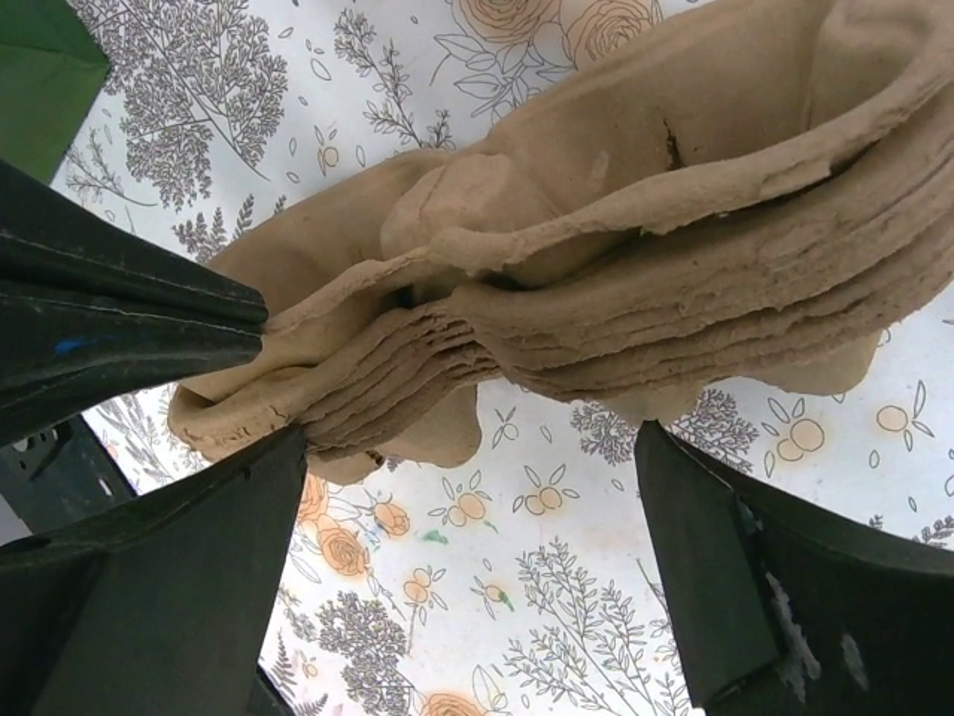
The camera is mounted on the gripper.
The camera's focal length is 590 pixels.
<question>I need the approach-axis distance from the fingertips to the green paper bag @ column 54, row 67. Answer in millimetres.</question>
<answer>Something like 175 millimetres.</answer>
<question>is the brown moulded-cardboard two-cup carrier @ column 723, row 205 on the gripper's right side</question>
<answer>yep</answer>
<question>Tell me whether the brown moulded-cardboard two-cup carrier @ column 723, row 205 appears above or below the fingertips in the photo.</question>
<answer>The brown moulded-cardboard two-cup carrier @ column 723, row 205 appears above the fingertips in the photo.</answer>
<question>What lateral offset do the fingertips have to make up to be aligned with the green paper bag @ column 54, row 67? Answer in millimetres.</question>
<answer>About 181 millimetres to the left.</answer>
